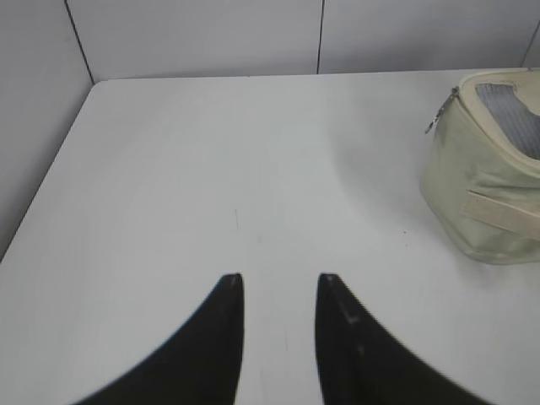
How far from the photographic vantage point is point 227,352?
8.9 cm

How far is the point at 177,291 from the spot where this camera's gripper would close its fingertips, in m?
0.306

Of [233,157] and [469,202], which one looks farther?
[233,157]

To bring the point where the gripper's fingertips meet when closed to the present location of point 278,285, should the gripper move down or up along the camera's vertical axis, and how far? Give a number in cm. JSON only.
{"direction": "down", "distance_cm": 5.9}

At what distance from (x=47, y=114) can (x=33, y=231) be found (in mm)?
200

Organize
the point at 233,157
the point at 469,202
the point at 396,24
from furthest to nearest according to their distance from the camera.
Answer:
the point at 396,24
the point at 233,157
the point at 469,202

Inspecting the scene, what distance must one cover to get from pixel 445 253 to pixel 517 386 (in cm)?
13.3

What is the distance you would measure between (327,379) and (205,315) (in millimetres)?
34

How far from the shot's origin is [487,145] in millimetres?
368

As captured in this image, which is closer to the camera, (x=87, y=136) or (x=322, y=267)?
(x=322, y=267)

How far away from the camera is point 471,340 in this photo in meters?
0.365

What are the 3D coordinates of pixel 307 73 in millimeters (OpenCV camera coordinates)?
(69, -211, 764)

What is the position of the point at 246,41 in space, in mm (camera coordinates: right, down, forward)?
(-40, -252, 715)

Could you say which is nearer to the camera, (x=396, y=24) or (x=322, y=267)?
(x=322, y=267)

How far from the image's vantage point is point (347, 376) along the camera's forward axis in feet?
0.261

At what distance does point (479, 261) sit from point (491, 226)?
1.83 inches

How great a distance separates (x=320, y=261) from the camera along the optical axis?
1.393ft

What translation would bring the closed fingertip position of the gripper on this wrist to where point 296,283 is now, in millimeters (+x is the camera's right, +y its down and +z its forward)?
(23, 57, 287)

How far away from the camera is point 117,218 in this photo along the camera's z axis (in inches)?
18.60

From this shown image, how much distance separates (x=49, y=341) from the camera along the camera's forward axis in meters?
0.374

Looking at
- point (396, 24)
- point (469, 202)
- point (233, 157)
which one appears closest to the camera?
point (469, 202)

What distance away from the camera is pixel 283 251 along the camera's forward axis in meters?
0.433

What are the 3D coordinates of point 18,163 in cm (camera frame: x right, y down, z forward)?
(-30.9, -3.1, 51.5)

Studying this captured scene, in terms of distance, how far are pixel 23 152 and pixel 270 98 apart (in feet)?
1.129

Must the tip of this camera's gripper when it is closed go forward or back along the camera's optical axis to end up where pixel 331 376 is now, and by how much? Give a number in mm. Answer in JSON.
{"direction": "back", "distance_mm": 23}

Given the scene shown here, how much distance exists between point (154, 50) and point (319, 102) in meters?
0.299

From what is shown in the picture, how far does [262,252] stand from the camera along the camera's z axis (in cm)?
43.2
